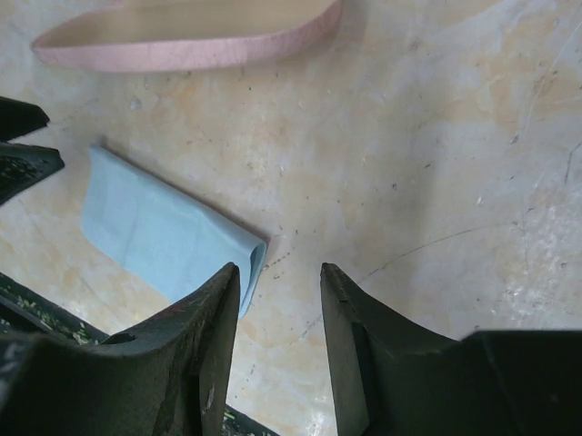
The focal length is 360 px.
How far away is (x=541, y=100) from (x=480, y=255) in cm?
6.6

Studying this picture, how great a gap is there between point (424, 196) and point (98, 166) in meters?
0.204

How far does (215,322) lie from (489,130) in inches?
5.14

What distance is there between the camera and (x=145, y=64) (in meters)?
0.151

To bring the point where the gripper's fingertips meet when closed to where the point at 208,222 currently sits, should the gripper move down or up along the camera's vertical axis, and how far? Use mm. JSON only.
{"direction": "up", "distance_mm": 19}

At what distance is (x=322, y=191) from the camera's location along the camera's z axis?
0.178 meters

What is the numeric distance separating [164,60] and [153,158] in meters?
0.084

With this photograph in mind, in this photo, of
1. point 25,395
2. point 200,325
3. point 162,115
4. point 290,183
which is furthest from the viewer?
point 162,115

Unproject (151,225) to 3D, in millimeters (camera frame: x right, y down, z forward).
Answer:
(-87, 3, 223)

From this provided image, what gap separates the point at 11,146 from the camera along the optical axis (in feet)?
0.569

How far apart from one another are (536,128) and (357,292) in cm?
10.1

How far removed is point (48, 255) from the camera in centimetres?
27.3

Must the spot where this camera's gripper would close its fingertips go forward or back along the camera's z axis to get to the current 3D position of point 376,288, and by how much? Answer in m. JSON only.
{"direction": "forward", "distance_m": 0.024}

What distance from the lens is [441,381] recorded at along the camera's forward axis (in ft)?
0.144

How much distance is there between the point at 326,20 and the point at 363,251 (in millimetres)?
101

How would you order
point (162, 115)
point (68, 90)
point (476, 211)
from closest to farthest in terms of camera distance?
point (476, 211) < point (162, 115) < point (68, 90)

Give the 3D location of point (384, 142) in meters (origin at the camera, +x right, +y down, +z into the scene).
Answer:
(0.043, -0.036, 0.163)

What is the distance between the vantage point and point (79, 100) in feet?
0.778

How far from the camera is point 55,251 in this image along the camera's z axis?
268 millimetres

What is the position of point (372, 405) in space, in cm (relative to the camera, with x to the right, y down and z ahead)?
(1.5, 3.4, 6.4)

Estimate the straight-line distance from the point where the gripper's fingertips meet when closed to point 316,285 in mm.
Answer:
42

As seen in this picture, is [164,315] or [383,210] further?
[383,210]

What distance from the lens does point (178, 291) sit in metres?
0.222

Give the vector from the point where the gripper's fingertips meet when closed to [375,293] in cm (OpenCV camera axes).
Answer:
(4.5, 1.5, 2.4)

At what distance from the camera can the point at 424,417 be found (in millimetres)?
49

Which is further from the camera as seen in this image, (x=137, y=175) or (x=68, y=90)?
(x=68, y=90)
